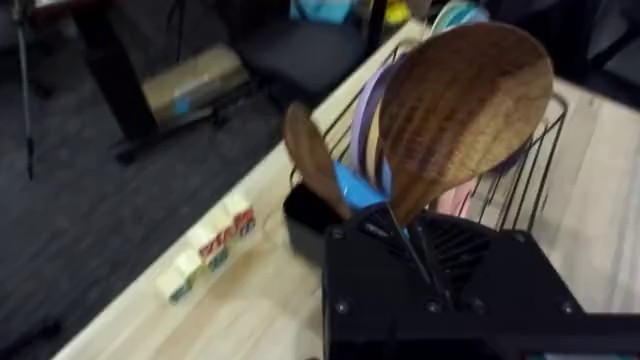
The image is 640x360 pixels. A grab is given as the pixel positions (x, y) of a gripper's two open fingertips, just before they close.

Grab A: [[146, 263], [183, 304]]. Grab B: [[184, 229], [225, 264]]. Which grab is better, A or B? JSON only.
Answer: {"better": "B", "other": "off_balance"}

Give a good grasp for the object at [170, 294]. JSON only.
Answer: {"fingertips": [[192, 220], [225, 264]]}

